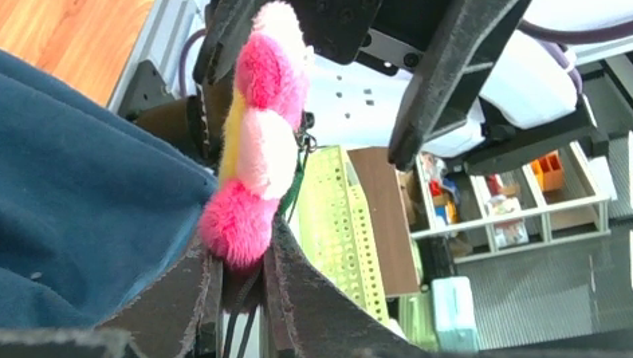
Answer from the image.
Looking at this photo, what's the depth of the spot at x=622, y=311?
about 4.234 metres

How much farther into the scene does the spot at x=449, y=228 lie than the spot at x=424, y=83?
about 4.351 metres

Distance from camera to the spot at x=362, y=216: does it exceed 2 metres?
no

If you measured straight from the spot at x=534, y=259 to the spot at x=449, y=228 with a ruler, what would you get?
about 0.688 metres

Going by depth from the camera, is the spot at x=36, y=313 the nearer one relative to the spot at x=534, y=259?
yes

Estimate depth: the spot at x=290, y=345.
about 0.070 metres

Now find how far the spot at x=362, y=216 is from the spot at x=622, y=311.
about 3.816 metres

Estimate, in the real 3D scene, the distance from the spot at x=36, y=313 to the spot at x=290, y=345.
about 0.084 metres

